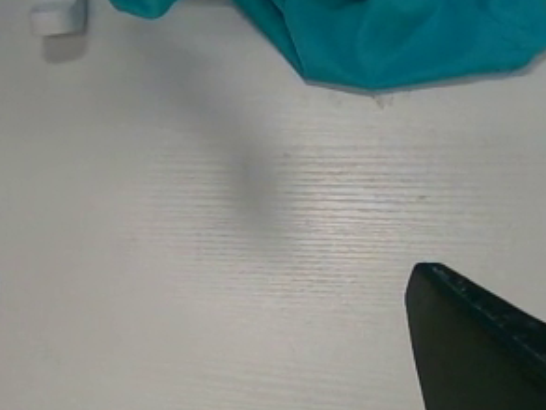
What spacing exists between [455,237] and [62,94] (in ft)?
0.808

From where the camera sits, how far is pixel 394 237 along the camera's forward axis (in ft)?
1.266

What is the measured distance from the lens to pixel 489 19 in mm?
403

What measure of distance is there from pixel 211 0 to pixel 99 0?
2.93 inches

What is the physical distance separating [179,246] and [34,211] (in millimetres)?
93

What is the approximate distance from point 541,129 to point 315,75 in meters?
0.124

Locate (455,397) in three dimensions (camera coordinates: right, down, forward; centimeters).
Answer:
(2.9, 3.1, 12.0)

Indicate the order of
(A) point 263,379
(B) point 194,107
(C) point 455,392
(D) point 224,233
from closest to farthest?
1. (C) point 455,392
2. (A) point 263,379
3. (D) point 224,233
4. (B) point 194,107

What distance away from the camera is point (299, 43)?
412 mm

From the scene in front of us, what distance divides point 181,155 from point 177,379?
4.93 inches

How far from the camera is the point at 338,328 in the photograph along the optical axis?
375 mm

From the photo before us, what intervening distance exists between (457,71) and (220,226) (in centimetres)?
15.4

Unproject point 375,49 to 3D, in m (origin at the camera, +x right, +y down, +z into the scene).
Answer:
(0.056, -0.086, 0.407)

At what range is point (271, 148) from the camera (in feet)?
1.347

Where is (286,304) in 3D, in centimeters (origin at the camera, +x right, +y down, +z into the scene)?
(0.6, 5.2, 38.3)

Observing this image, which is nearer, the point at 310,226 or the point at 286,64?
the point at 310,226

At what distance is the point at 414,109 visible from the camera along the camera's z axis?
0.406 m

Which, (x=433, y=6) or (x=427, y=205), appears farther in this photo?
(x=433, y=6)

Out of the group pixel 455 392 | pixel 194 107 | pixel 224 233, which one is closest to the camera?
pixel 455 392

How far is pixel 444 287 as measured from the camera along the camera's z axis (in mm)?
128

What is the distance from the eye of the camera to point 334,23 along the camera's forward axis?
0.414 metres

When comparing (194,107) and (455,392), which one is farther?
(194,107)

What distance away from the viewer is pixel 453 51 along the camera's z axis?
1.323ft
